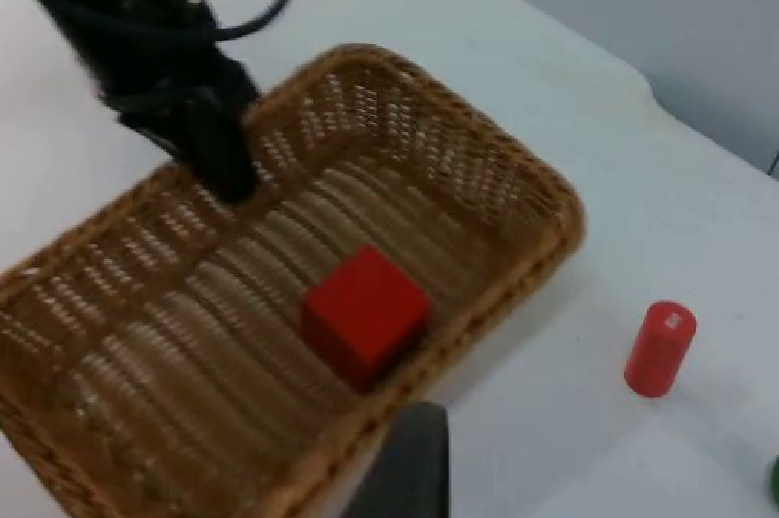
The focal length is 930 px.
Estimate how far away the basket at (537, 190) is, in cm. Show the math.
Real size ~ 32.1 cm
Edge pixels: (43, 485), (494, 124)
Size in the image = sqrt((494 - 43)**2 + (485 - 124)**2) = 578 px
Depth = focal length * real size / size in the image = 930 * 32.1 / 578 = 51.6 cm
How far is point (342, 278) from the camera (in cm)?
52.2
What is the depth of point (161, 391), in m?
0.521
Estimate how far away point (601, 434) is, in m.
0.553
